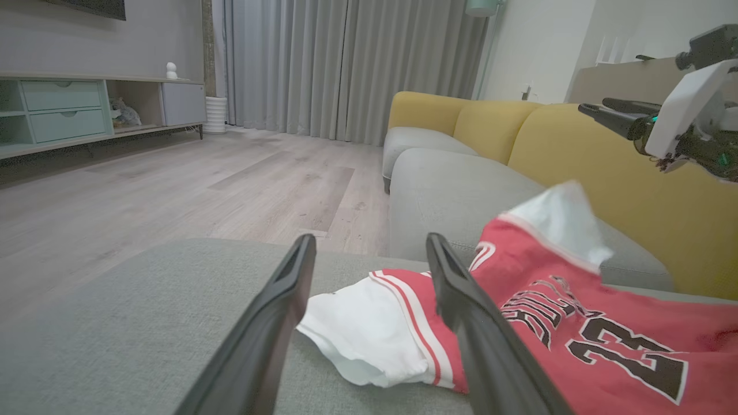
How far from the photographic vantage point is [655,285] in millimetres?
543

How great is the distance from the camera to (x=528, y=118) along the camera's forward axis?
140.2 cm

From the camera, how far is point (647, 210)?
684 millimetres

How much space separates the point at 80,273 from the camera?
778 millimetres

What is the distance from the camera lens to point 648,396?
0.181 meters

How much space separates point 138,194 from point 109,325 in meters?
1.413

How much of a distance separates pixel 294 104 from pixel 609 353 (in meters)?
3.712

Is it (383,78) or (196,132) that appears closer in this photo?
(196,132)

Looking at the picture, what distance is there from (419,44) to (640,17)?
2.168 metres

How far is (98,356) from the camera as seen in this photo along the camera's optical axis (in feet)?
0.651

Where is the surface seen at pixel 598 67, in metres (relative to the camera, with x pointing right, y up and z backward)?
(1.152, 0.766, -1.358)

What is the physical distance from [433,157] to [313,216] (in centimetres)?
61.8

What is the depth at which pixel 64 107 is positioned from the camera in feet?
4.425

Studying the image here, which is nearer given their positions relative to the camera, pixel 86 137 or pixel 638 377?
pixel 638 377

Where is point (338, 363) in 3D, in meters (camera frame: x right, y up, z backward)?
(-0.022, -0.105, -0.204)

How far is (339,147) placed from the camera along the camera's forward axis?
3.083 metres

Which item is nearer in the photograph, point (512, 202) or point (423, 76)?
point (512, 202)
